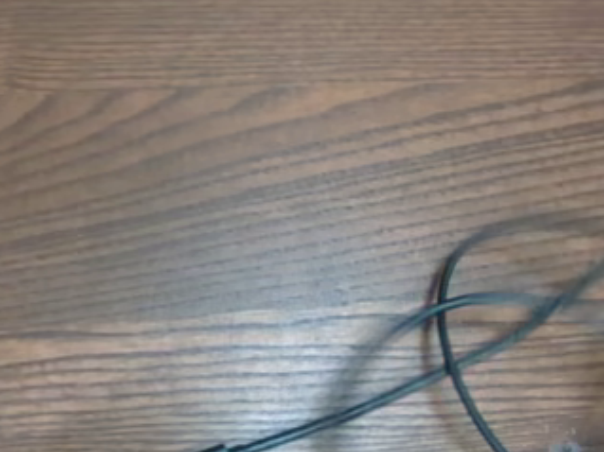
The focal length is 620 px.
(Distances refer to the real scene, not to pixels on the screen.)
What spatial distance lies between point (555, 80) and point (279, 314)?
211 millimetres

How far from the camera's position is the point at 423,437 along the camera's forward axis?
26.8 cm

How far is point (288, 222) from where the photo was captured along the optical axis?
11.70 inches

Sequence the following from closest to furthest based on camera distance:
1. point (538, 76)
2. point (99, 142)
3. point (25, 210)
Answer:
point (25, 210)
point (99, 142)
point (538, 76)

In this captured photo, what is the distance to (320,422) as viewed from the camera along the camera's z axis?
0.861ft

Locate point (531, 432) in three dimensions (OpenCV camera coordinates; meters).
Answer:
(0.103, 0.093, 0.278)

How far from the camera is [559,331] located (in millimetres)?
300

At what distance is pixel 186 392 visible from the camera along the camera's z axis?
25.7 cm

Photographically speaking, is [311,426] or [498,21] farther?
[498,21]

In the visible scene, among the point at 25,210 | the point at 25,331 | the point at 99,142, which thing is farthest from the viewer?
the point at 99,142

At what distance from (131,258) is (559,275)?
8.20 inches

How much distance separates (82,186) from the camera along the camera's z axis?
28.6cm

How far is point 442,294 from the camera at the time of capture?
0.973 feet

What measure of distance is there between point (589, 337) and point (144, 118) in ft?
0.79

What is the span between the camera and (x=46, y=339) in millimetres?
255

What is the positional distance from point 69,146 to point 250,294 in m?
0.11

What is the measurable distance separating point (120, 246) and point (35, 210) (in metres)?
0.04

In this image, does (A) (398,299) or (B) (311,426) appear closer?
(B) (311,426)

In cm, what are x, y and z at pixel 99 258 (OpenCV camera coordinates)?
(-9.2, 1.5, 27.4)

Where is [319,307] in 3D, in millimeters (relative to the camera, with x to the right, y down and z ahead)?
(7, 38, 283)

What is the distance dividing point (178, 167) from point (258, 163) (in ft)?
0.13

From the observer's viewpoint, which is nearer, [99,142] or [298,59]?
[99,142]

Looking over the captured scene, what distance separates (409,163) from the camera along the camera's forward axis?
32.2 centimetres
